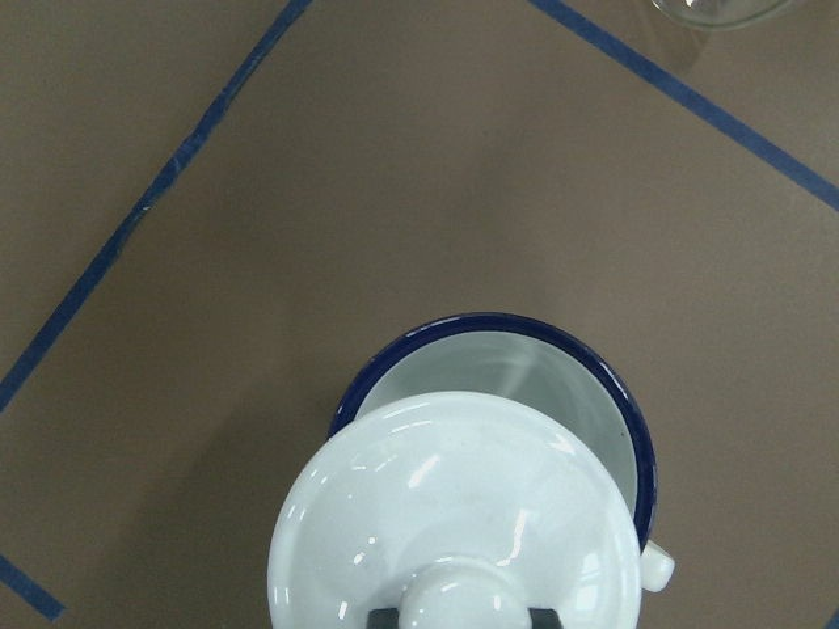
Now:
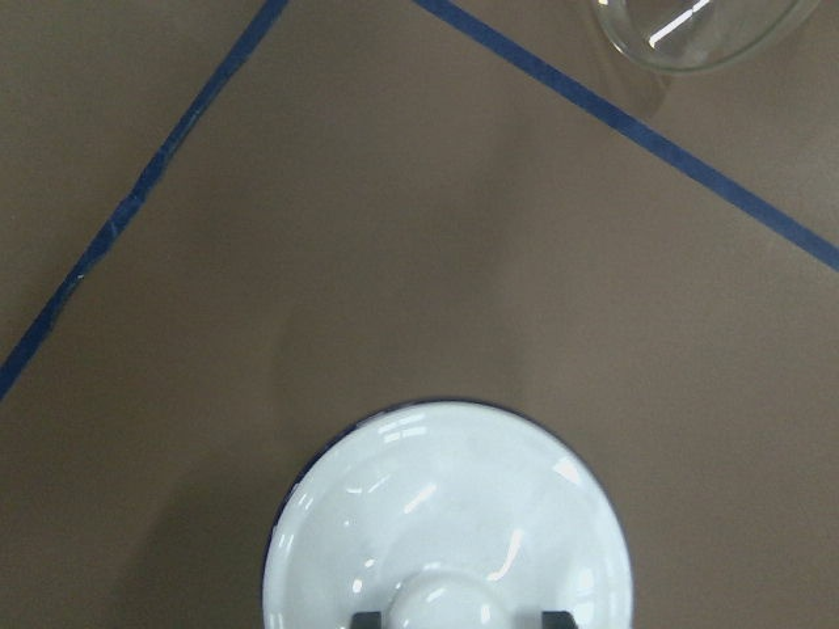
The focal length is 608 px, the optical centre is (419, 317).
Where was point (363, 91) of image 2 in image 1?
[413, 41]
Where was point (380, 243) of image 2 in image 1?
[424, 184]
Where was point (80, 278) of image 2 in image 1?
[145, 210]
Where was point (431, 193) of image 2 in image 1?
[474, 139]
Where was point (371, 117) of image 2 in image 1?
[420, 66]
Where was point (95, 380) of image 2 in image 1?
[157, 303]
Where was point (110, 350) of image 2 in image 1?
[172, 276]
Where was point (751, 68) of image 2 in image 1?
[783, 29]
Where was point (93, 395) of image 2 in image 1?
[156, 317]
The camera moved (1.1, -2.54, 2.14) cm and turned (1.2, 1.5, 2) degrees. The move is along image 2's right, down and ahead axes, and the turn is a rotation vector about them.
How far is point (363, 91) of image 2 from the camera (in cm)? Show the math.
In image 1: (413, 41)
Lens distortion: small
Corrected for the turn = (413, 41) rotated by (-1.2, -1.5, -2) degrees = (388, 57)
Shift in y = 57 - 91 = -34 px
Pixels from centre = 57 - 317 = -260 px
Depth = (focal length · move down - pixels from centre · move ahead) / shift = (608 · (-2.54) - (-260) · 2.14) / (-34) = (-1544.32 - (-556.4)) / (-34) = -987.92 / (-34) = 29.1 cm
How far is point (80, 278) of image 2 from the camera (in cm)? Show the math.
In image 1: (145, 210)
Lens distortion: small
Corrected for the turn = (145, 210) rotated by (-1.2, -1.5, -2) degrees = (123, 232)
Shift in y = 232 - 278 = -46 px
Pixels from centre = 232 - 317 = -85 px
Depth = (focal length · move down - pixels from centre · move ahead) / shift = (608 · (-2.54) - (-85) · 2.14) / (-46) = (-1544.32 - (-181.9)) / (-46) = -1362.42 / (-46) = 29.6 cm
